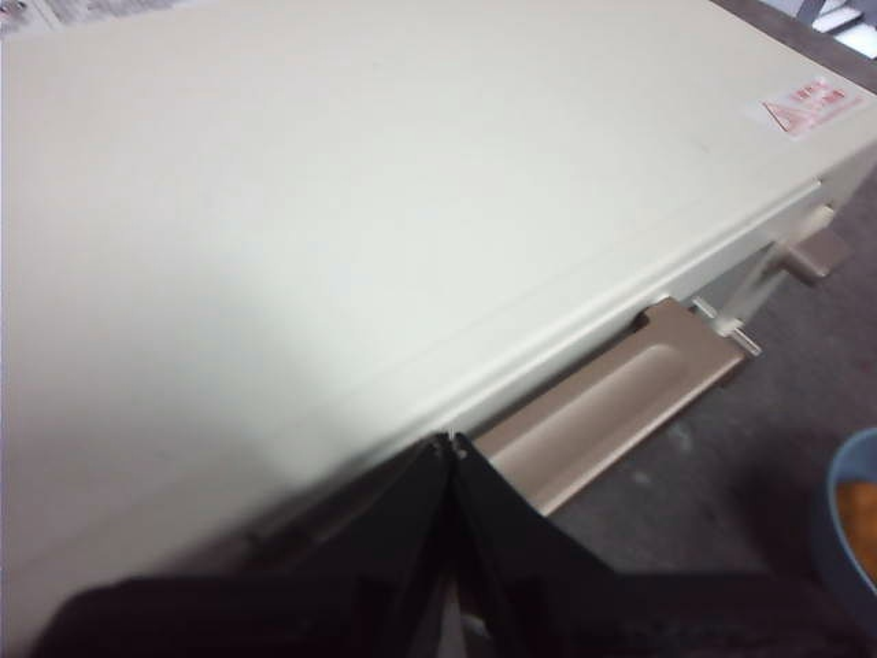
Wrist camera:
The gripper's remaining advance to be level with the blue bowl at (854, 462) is 0.176 metres.
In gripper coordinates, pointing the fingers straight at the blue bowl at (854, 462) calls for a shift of 0.211 metres to the right and 0.108 metres down.
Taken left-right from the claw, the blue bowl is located 0.211 metres to the right.
